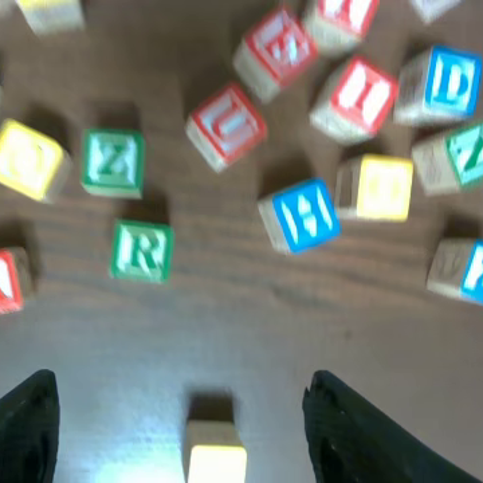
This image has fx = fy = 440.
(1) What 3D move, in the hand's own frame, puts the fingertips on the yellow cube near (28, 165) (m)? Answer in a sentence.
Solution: For the tool tip to get to the yellow cube near (28, 165), move it 0.074 metres left, 0.011 metres up and 0.140 metres forward.
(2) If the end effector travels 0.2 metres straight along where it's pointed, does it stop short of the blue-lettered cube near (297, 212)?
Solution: no
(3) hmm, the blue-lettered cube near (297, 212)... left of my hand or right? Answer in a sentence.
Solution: Relative to my fingers, the blue-lettered cube near (297, 212) is on my right.
